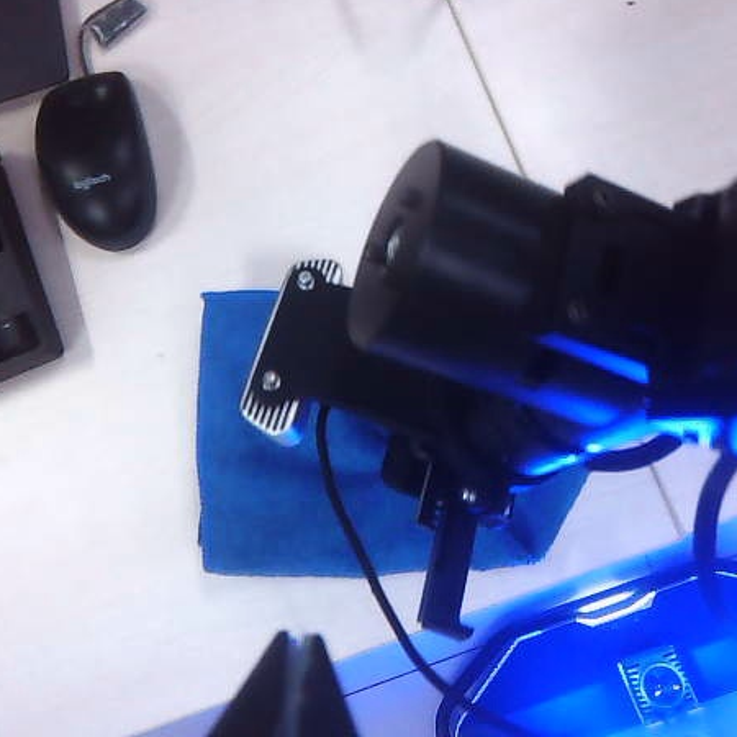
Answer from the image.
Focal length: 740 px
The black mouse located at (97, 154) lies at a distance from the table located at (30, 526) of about 8 inches.
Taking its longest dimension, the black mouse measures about 4 inches.
